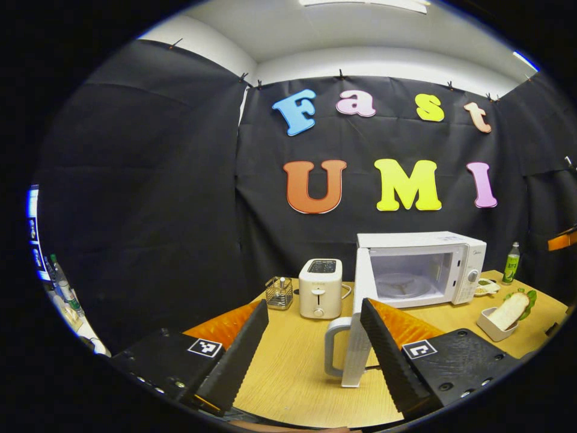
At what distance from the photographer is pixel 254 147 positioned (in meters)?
0.957

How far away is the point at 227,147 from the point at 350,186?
650mm

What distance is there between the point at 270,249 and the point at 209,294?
1.313ft

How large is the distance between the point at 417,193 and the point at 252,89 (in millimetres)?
1203

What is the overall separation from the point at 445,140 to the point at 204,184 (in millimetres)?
1234

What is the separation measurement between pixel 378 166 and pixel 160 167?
0.953m

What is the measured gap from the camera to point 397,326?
0.083 metres

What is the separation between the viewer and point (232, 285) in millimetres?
887

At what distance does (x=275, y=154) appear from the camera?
93.3 cm

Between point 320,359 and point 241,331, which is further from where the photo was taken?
point 320,359

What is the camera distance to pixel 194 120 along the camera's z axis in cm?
70.4

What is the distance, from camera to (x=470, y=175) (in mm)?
628

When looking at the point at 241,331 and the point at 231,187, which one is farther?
the point at 231,187

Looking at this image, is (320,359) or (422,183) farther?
(422,183)

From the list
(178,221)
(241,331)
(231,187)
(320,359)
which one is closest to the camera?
(241,331)

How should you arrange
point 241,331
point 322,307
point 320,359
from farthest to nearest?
point 322,307 → point 320,359 → point 241,331

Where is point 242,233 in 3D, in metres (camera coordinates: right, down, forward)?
(-0.236, 0.094, 0.958)

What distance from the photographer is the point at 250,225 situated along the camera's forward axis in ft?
3.166

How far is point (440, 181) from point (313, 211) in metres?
0.667

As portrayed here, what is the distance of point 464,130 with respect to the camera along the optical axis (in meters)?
0.608

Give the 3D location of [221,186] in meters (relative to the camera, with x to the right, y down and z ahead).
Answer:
(-0.323, -0.159, 0.870)

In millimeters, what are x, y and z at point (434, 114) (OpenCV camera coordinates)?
(778, -670, 695)

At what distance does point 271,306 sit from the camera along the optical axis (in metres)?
0.524
